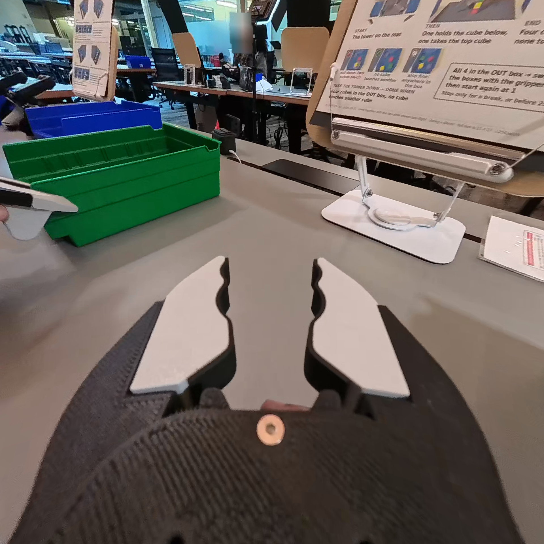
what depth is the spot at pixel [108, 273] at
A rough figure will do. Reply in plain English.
About 0.31 metres from the camera.
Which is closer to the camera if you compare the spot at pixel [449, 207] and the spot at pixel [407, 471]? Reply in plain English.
The spot at pixel [407, 471] is nearer.
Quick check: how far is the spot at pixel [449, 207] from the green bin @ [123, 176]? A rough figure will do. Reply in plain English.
They're about 0.49 metres apart.
